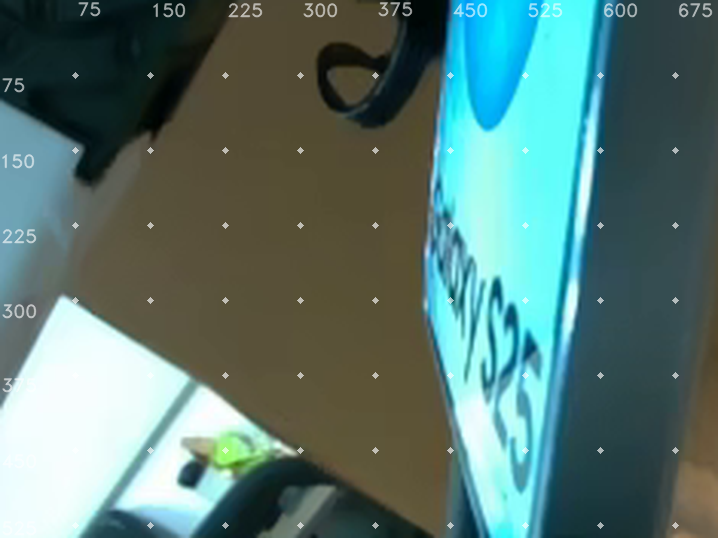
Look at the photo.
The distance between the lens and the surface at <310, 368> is 0.8 metres.
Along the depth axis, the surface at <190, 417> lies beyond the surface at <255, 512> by 0.4 metres.
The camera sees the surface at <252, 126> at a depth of 0.7 metres.
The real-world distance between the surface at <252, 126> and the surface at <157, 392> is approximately 2.2 metres.
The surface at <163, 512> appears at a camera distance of 2.7 metres.
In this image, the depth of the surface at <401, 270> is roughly 0.8 metres.
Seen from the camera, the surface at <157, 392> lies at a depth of 2.8 metres.
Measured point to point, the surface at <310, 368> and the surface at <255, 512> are 1.6 metres apart.
